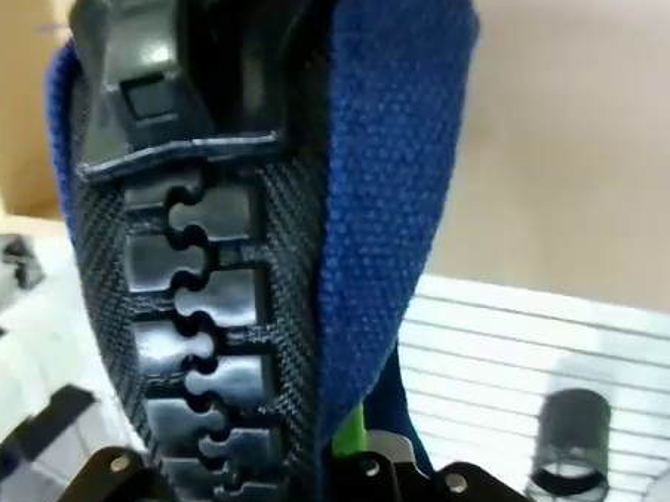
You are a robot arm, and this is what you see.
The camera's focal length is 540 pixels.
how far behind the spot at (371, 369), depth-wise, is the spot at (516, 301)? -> 39.8cm.
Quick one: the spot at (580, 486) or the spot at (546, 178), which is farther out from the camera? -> The spot at (580, 486).
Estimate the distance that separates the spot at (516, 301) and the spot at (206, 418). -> 44.5cm.
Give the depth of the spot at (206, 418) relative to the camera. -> 6.5cm.
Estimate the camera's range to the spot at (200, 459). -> 6.8cm.
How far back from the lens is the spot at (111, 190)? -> 6.2cm.
